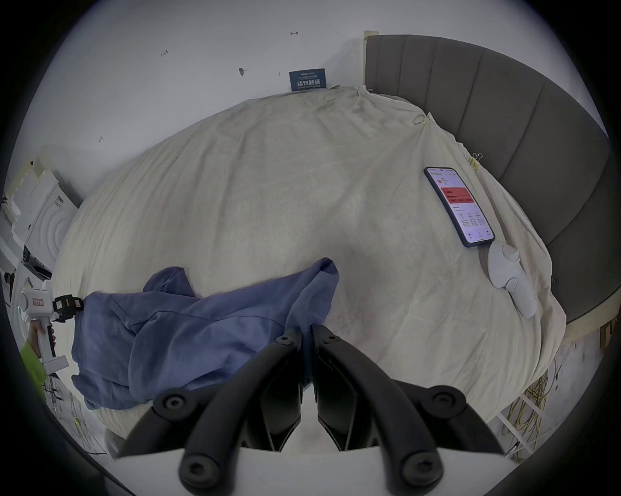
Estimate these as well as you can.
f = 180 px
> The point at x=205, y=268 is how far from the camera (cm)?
That's 22.5 centimeters.
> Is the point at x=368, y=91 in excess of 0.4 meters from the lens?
yes
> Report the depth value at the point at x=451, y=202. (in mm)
I'd say 233 millimeters.
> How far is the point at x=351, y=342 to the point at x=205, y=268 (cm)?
I get 20.4 centimeters.
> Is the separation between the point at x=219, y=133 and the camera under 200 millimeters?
no
